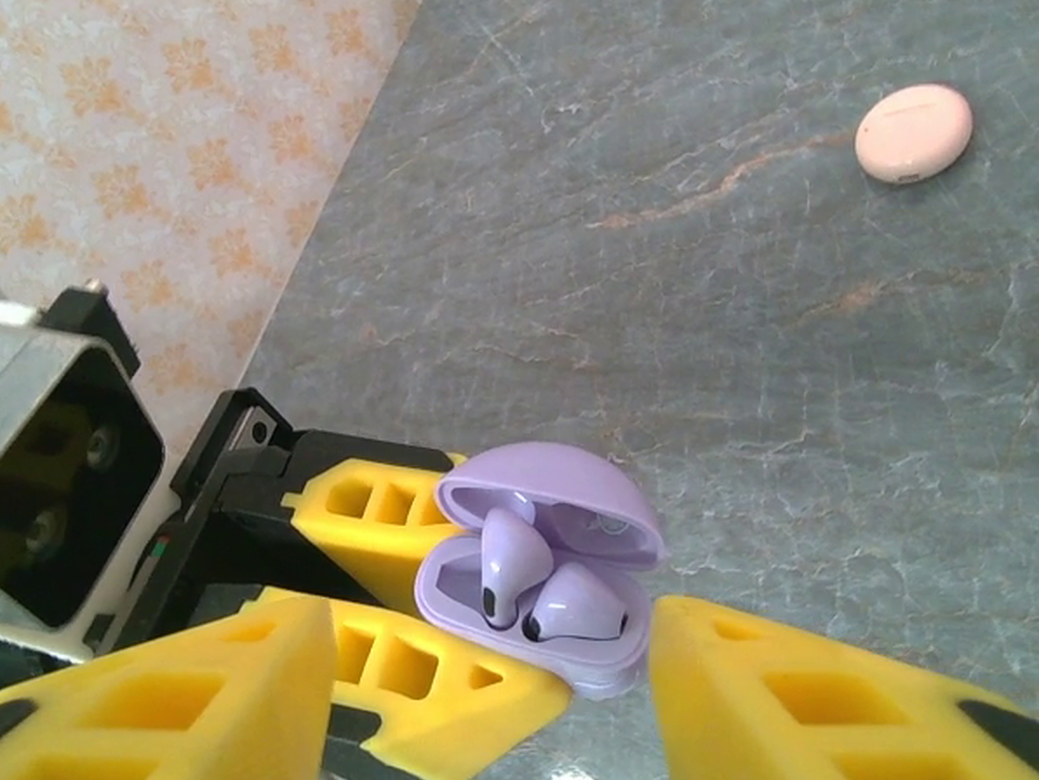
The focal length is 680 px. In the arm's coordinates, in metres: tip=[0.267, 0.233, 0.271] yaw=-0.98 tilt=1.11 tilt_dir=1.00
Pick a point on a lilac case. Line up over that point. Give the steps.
Lilac case: pixel (596, 519)
Where the gripper would land: (635, 653)
Offset right in the picture: about -0.003 m
Offset up in the picture: about 0.025 m
Picture right, in the arm's axes = (cos(yaw), sin(yaw)) = (cos(-0.98), sin(-0.98)) = (0.557, -0.830)
Picture up, in the arm's axes = (-sin(yaw), cos(yaw)) = (0.830, 0.557)
Move = offset right * picture right + offset up * picture up = -0.003 * (0.557, -0.830) + 0.025 * (0.830, 0.557) = (0.019, 0.016) m
New position = tip + move = (0.267, 0.233) + (0.019, 0.016) = (0.286, 0.249) m
Distance to move = sqrt(0.019^2 + 0.016^2) = 0.025 m
Lined up before the move (within 0.02 m)? 0.025 >= 0.02, so no
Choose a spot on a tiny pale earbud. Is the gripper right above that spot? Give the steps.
Tiny pale earbud: pixel (519, 563)
Where the gripper would land: (635, 653)
Offset right in the picture: about -0.013 m
Offset up in the picture: about 0.016 m
Picture right, in the arm's axes = (cos(yaw), sin(yaw)) = (cos(-0.98), sin(-0.98)) = (0.557, -0.830)
Picture up, in the arm's axes = (-sin(yaw), cos(yaw)) = (0.830, 0.557)
Move = offset right * picture right + offset up * picture up = -0.013 * (0.557, -0.830) + 0.016 * (0.830, 0.557) = (0.006, 0.020) m
New position = tip + move = (0.267, 0.233) + (0.006, 0.020) = (0.273, 0.253) m
Distance to move = sqrt(0.006^2 + 0.020^2) = 0.021 m
Lined up (within 0.02 m)? 0.021 >= 0.02, so no
